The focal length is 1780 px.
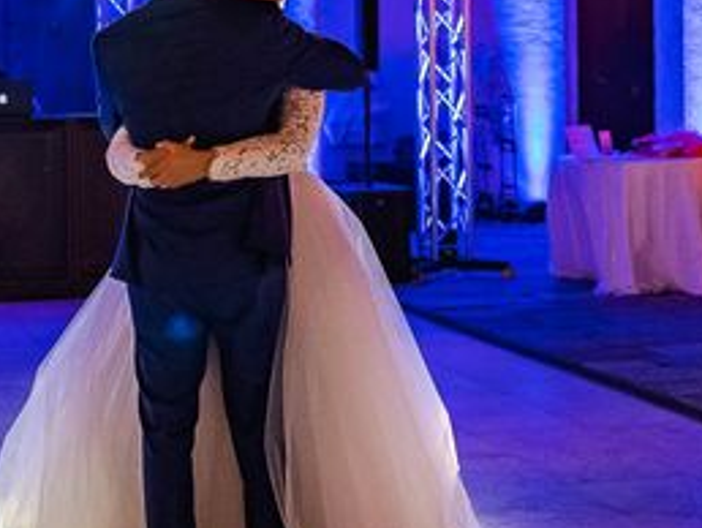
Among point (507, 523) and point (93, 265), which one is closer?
point (507, 523)

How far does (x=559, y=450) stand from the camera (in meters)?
6.05

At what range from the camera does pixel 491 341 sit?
851 centimetres

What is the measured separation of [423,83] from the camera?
1115 centimetres

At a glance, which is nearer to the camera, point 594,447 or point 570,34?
point 594,447

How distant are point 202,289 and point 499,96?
11185 mm

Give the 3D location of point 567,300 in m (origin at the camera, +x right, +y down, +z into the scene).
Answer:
(1.17, 0.19, 9.92)

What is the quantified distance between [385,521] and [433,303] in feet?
19.3

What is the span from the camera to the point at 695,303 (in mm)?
9756

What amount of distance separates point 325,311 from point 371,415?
0.25 meters

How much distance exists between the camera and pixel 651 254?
1020 cm

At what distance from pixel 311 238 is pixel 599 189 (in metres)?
6.41

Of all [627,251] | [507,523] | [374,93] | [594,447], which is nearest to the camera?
[507,523]

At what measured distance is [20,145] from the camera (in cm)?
1015

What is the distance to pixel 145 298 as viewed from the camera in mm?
3844

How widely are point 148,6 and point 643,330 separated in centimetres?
538

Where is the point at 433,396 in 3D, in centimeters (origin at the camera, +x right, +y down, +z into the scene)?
(19, 30, 415)

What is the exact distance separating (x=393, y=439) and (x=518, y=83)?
36.3 ft

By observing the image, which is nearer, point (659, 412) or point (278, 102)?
point (278, 102)

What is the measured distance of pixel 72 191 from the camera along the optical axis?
1020 cm

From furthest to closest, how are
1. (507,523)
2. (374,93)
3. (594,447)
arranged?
(374,93)
(594,447)
(507,523)

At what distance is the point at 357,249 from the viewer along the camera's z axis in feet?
13.4

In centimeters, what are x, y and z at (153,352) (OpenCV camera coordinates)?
(-43, 19, 385)
